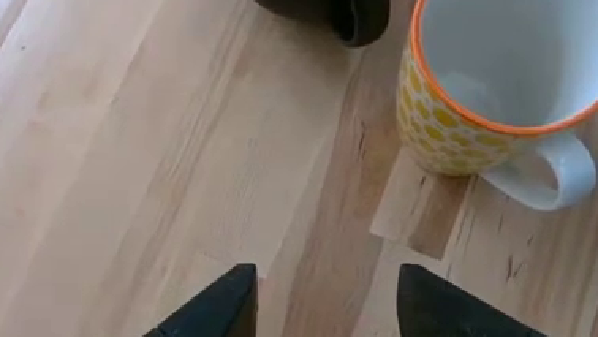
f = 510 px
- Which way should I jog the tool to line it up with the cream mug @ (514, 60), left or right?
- Right
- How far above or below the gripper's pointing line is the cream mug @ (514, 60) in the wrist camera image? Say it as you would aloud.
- Up three centimetres
